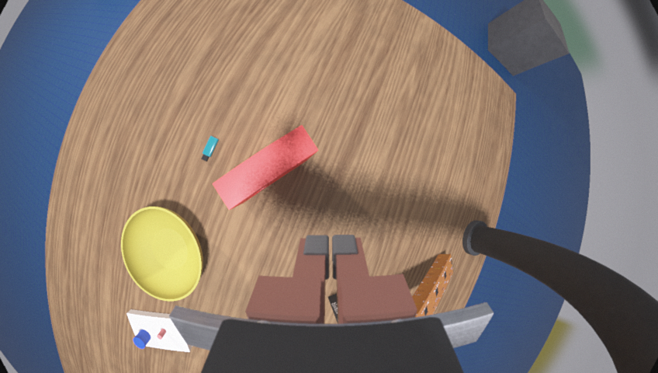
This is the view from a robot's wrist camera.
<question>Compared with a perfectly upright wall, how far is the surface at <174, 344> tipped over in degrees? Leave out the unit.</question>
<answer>90</answer>
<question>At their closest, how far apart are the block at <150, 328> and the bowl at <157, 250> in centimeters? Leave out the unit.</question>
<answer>6.5</answer>
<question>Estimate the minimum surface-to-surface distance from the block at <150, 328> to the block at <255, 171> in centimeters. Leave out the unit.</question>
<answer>27.7</answer>
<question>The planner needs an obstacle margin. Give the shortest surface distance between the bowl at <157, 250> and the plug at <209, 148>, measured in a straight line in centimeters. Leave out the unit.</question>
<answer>10.4</answer>
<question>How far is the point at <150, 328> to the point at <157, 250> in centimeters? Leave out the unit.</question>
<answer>18.2</answer>
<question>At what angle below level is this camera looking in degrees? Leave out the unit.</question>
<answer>77</answer>
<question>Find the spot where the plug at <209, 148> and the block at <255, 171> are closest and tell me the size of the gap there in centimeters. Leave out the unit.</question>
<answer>6.1</answer>
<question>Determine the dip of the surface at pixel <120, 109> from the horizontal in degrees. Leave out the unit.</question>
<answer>0</answer>
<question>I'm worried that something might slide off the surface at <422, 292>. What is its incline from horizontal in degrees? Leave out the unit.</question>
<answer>90</answer>
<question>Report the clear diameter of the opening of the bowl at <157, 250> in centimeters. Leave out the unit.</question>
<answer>16.0</answer>
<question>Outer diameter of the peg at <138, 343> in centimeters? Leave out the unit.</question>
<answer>2.9</answer>
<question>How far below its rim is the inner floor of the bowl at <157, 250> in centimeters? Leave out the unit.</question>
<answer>4.9</answer>
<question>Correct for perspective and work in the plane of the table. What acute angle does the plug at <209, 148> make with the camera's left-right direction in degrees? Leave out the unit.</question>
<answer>65</answer>
